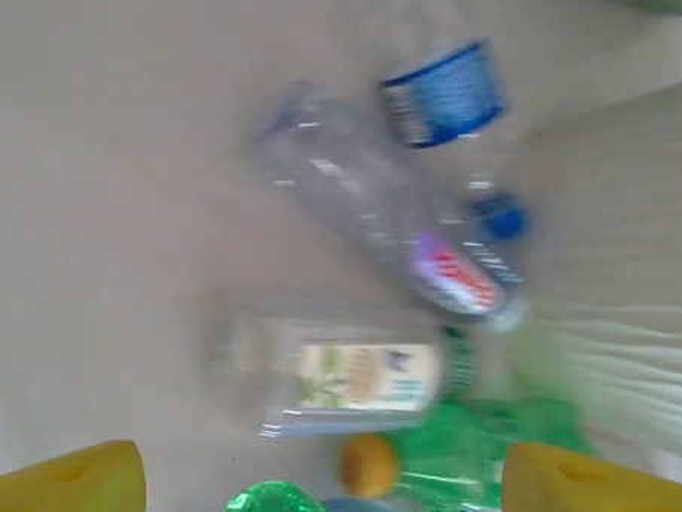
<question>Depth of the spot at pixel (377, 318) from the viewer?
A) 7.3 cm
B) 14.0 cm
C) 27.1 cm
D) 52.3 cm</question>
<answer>C)</answer>
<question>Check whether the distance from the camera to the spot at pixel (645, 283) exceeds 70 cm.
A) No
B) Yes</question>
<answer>A)</answer>
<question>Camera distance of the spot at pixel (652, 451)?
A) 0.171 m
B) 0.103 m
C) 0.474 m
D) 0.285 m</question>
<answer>C)</answer>
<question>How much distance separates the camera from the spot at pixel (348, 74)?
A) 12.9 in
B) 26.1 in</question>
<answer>A)</answer>
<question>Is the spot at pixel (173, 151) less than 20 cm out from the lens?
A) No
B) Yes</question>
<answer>A)</answer>
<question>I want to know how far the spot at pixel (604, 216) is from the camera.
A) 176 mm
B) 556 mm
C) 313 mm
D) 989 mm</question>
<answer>C)</answer>
